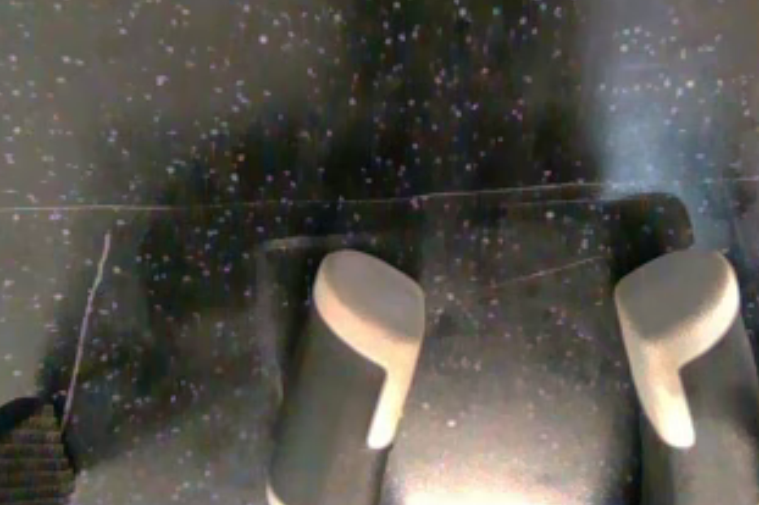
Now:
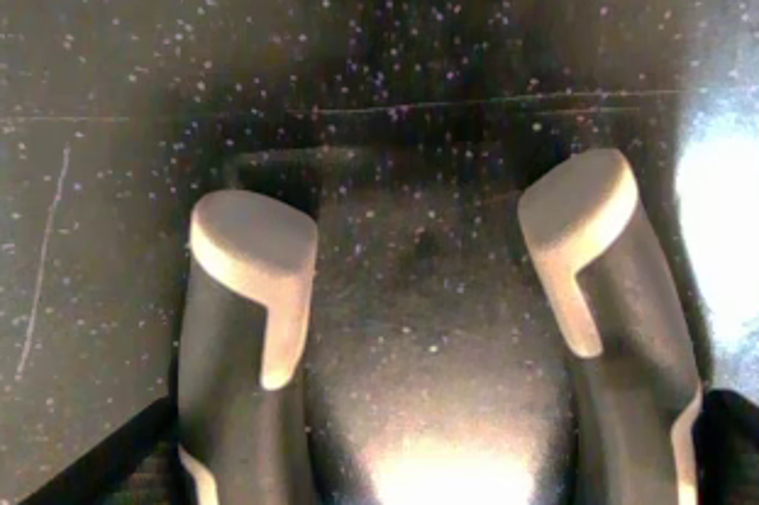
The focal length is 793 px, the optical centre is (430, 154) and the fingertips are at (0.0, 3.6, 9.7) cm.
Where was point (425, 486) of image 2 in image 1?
out of view
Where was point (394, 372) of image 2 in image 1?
[414, 445]
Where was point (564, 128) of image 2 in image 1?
[576, 216]
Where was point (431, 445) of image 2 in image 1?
out of view
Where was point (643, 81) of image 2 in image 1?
[650, 172]
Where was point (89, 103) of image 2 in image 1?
[130, 193]
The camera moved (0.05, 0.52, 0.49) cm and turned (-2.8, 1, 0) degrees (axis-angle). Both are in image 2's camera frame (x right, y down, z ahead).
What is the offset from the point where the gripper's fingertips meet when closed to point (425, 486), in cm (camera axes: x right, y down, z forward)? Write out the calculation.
Same point in image 1: out of view, so can't triangulate
Depth ≈ 9.5 cm
Right of the camera = (x − centre x) × depth ÷ focal length = (425 − 430) × 9.5 ÷ 793 = -0.1 cm
Down from the camera = (y − centre y) × depth ÷ focal length = (486 − 154) × 9.5 ÷ 793 = 4.0 cm
From the fingertips = (right, down, depth) − fingertips = (-0.1, 4.0, 9.5) − (0.0, 3.6, 9.7) = (-0.1, 0.4, -0.2) cm
Between the fingers? yes
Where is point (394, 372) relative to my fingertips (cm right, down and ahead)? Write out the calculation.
Same point in image 1: (414, 445)
Lens distortion: small
Without the rotation = (414, 445) rotated by (2.8, -1, 0) degrees = (401, 402)
Shift in y = 402 − 372 = 30 px
Pixels from centre = 402 − 154 = 248 px
Depth = (focal length × move down − pixels from centre × move ahead) ÷ shift = (793 × 0.52 − 248 × 0.49) ÷ 30 = (412.36 − 121.52) ÷ 30 = 290.84 ÷ 30 = 9.7 cm
Right of the camera = (x − centre x) × depth ÷ focal length = (394 − 430) × 9.7 ÷ 793 = -0.4 cm
Down from the camera = (y − centre y) × depth ÷ focal length = (372 − 154) × 9.7 ÷ 793 = 2.7 cm
From the fingertips = (right, down, depth) − fingertips = (-0.4, 2.7, 9.7) − (0.0, 3.6, 9.7) = (-0.4, -0.9, 0.0) cm
Between the fingers? yes
